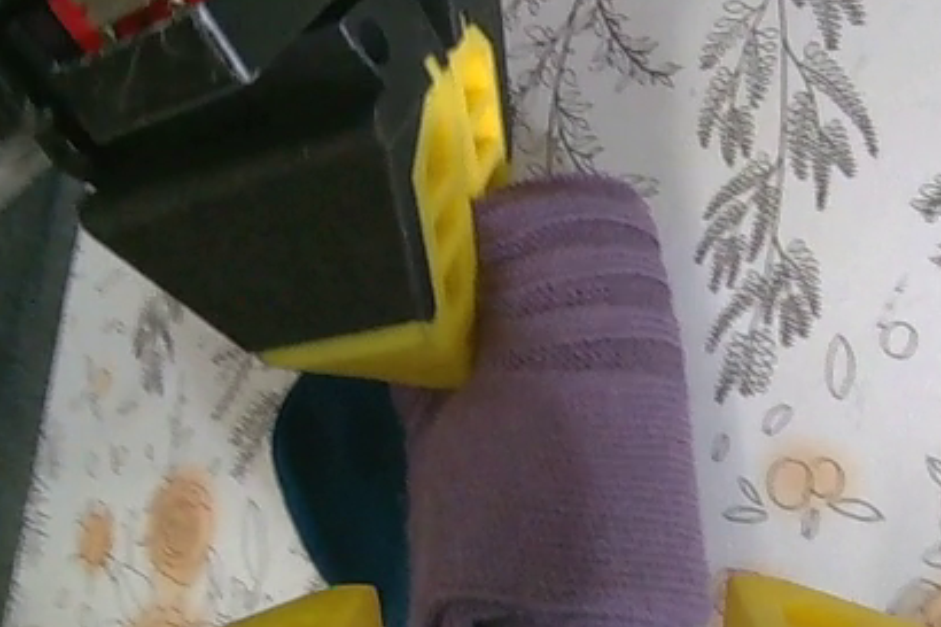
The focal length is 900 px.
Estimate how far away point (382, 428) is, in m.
0.19
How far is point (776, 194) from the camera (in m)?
0.18
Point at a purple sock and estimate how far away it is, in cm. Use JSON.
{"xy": [554, 501], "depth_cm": 13.5}
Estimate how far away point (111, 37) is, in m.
0.09
